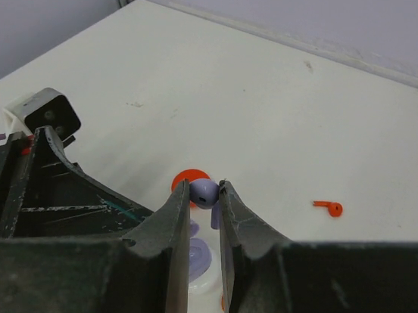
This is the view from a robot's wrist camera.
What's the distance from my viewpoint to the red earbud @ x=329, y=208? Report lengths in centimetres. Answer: 33.1 cm.
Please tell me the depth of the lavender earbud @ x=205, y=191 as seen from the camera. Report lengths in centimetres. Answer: 13.3 cm.
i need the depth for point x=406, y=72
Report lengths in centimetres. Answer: 44.1 cm.
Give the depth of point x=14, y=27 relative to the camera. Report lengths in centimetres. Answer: 55.9 cm.
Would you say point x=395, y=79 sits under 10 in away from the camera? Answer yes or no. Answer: No.
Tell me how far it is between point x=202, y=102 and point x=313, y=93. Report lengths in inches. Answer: 6.8 in.
